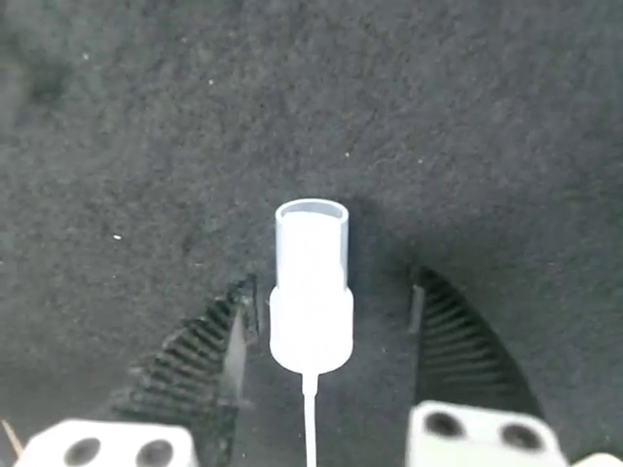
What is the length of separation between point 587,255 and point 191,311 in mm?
110

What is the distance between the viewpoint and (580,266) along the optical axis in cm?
11.7

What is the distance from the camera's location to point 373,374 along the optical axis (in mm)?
138

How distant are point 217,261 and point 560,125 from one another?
0.301ft

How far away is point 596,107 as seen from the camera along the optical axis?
9.9 centimetres

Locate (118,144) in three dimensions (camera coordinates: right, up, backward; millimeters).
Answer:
(-46, 21, -109)

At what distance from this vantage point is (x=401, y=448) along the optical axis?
5.97 inches

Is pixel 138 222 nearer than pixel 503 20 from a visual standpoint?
No

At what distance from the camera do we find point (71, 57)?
0.331 feet

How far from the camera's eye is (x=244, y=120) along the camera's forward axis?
10.5 cm

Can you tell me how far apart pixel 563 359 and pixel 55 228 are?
0.150 meters

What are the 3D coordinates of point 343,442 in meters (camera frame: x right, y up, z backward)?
(0.013, -0.073, -0.152)

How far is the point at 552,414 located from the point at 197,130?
13.8cm

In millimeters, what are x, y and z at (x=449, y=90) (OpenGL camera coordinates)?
(32, 31, -99)

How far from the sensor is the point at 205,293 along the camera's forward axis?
12.8 centimetres

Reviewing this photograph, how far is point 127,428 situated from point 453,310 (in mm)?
73

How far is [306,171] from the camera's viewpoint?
0.110 meters

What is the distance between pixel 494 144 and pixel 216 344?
0.079 m

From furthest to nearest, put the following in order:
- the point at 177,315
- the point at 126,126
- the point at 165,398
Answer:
1. the point at 177,315
2. the point at 126,126
3. the point at 165,398

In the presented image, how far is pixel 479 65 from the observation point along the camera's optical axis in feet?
0.317

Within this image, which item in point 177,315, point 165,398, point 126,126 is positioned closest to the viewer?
point 165,398

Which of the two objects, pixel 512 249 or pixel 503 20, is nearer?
pixel 503 20
